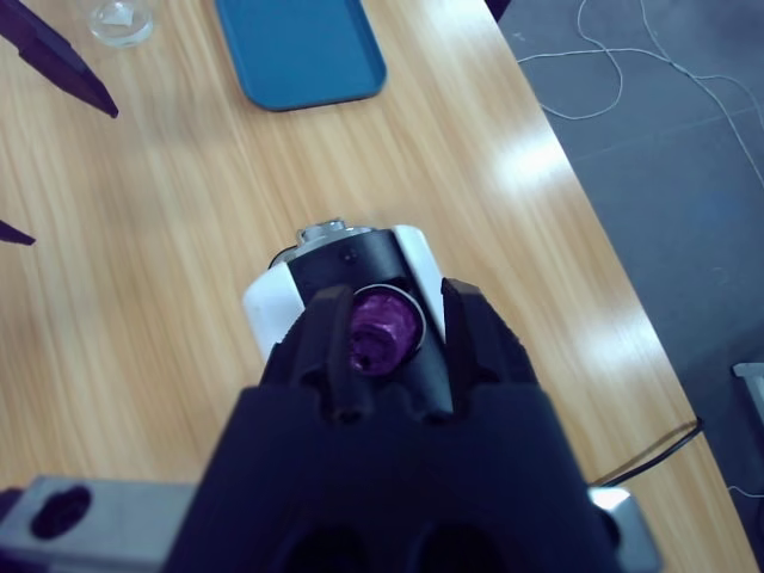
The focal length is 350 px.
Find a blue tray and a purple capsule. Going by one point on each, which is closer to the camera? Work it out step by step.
Blue tray: pixel (301, 53), depth ≈ 40.8 cm
Purple capsule: pixel (388, 319), depth ≈ 14.3 cm
Depths: 14.3 < 40.8
Closer to the camera: purple capsule
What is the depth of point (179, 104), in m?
0.37
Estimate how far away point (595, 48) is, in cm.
153.1
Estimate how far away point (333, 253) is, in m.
0.15
